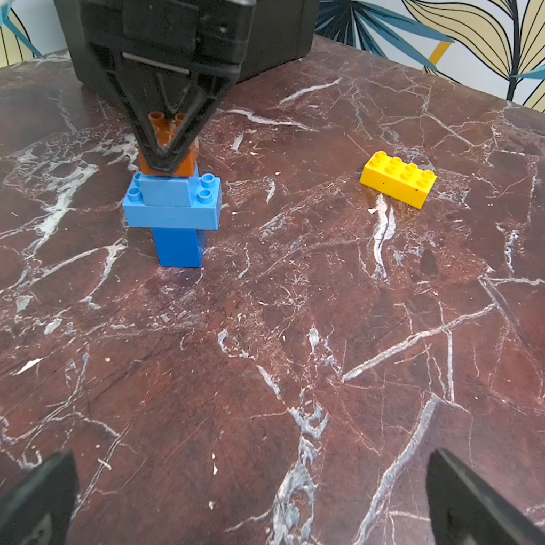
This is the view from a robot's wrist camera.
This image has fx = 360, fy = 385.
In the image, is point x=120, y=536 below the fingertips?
Yes.

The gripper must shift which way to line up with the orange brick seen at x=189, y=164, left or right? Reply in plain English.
My answer: left.

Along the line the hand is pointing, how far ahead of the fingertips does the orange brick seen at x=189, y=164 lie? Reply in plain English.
16.0 cm more.

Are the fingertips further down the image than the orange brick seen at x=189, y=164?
Yes.

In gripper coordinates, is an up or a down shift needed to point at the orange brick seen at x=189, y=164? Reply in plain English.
Shift up.

